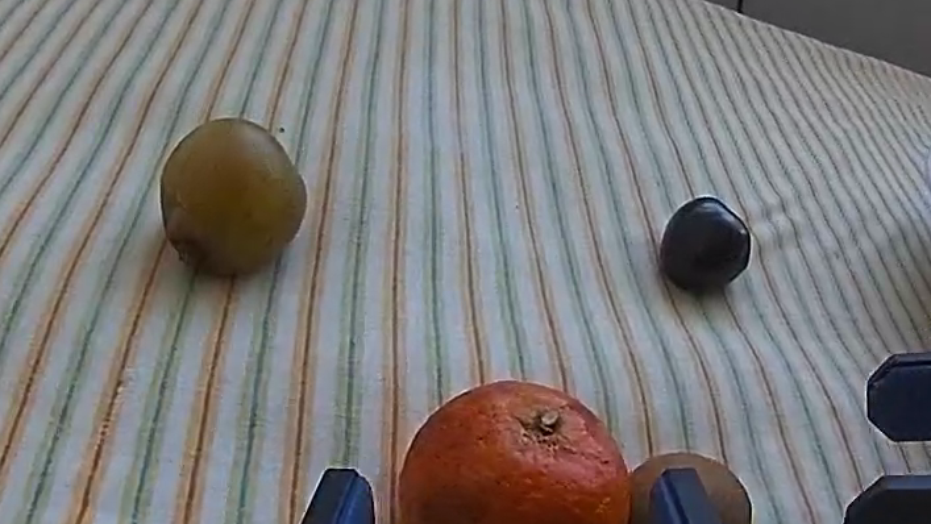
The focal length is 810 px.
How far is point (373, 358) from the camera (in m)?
0.166
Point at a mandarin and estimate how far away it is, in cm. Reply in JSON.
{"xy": [515, 510], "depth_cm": 12.0}
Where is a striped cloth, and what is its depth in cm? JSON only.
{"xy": [1, 329], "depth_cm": 14.2}
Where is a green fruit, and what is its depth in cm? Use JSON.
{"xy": [232, 194], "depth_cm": 16.3}
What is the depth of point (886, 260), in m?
0.261
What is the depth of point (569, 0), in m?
0.328
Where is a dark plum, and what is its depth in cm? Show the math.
Location: (706, 244)
Endpoints: (667, 283), (736, 214)
Span in the image = √((736 - 667)² + (283 - 214)²) = 98 px
Actual span ≈ 2.7 cm
Distance = focal length × actual span / span in the image = 810 × 2.7 / 98 = 22.3 cm
